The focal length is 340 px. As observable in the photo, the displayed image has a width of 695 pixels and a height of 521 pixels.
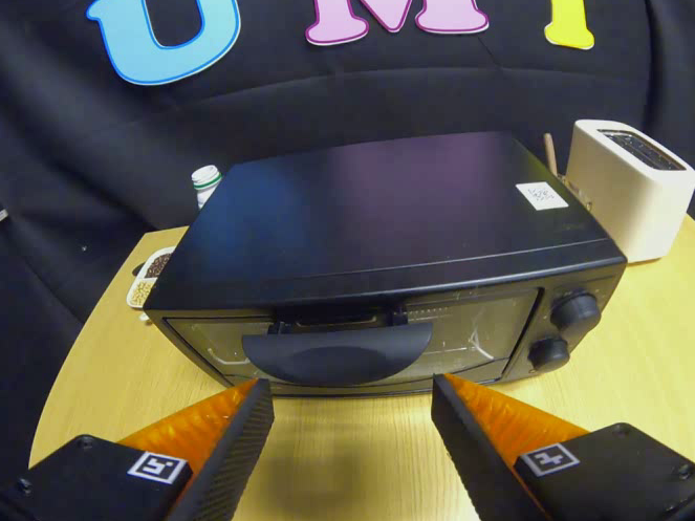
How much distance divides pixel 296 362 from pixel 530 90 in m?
0.803

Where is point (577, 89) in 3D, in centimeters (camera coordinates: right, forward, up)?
(56.6, 60.2, 47.4)

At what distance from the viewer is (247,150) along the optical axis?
688 mm

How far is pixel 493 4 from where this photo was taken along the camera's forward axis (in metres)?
0.471

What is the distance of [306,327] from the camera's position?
194mm

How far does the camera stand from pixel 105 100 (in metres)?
0.540

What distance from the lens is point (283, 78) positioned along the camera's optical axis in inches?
23.11

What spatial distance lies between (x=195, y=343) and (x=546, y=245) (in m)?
0.244

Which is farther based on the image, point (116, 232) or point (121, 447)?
point (116, 232)

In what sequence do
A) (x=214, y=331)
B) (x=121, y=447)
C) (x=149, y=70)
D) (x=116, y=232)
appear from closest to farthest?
(x=121, y=447) → (x=214, y=331) → (x=149, y=70) → (x=116, y=232)

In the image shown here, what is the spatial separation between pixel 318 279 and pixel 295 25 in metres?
0.623

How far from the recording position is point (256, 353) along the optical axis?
190 mm

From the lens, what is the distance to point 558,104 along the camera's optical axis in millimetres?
634

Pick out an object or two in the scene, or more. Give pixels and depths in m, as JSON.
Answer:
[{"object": "toaster oven", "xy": [385, 262], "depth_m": 0.194}]

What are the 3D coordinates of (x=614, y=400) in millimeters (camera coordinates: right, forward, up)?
(244, 218, -154)

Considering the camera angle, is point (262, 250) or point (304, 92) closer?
point (262, 250)

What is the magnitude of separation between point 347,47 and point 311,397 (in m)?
0.676

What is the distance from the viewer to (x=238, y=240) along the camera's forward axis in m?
0.240
